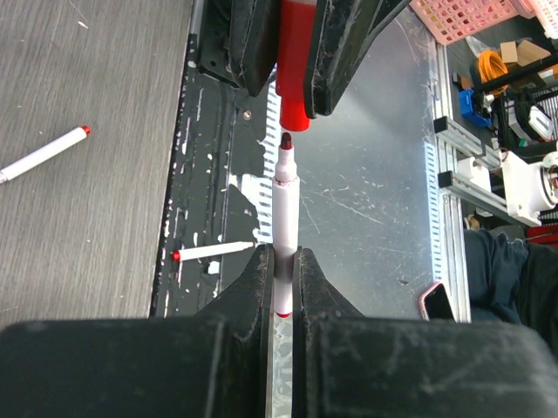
Operator: the surface at (553, 159) further from lens than the surface at (264, 306)
True or false?
Robot: true
Operator: Checking: how far is the surface at (107, 94) from my camera right now?
Robot: 33.8 cm from the camera.
Operator: Which is farther away in this picture, the surface at (180, 286) or the surface at (544, 136)?
Robot: The surface at (544, 136), I'd say.
Operator: From where this photo was taken, how far away is the surface at (218, 136)?
Robot: The depth is 40.4 cm.
Operator: How far away does the surface at (251, 159) sit from the point where this was shot?
Robot: Close to 42.5 cm.
Operator: Next, the distance between the surface at (544, 136) and the surface at (251, 159).
Robot: About 376.8 cm apart.
